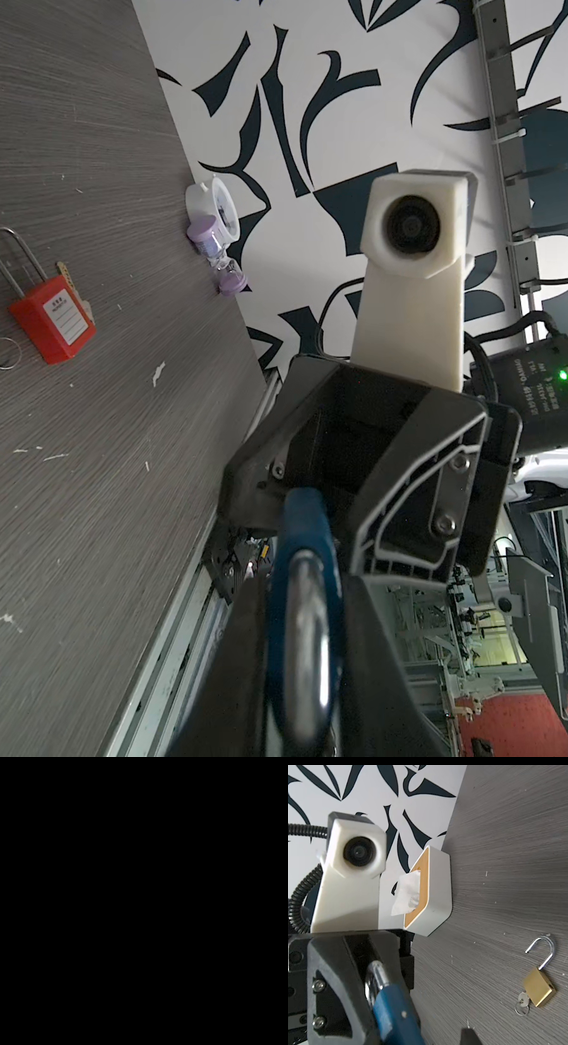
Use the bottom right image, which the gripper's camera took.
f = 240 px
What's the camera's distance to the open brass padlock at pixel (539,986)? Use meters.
About 0.273 meters
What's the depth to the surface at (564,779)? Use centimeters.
About 34.4 centimeters
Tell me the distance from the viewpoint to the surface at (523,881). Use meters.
About 0.356 meters
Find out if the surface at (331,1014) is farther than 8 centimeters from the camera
Yes
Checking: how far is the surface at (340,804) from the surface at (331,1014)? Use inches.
About 23.5 inches
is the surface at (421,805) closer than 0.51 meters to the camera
No
